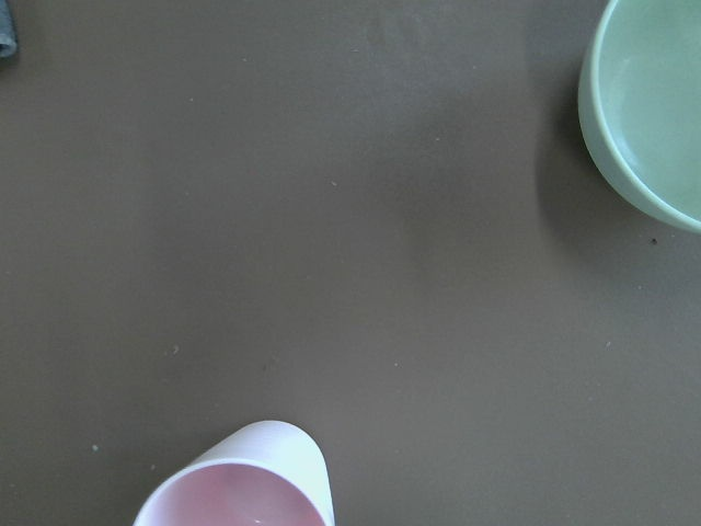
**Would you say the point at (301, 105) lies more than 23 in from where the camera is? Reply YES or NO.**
NO

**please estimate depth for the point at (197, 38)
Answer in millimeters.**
271 mm

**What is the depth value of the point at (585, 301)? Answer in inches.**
10.4 in

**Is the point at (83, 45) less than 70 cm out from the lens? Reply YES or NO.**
YES

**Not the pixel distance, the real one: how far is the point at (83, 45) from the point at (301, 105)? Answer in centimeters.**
12.2 cm

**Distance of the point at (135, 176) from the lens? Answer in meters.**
0.269 m

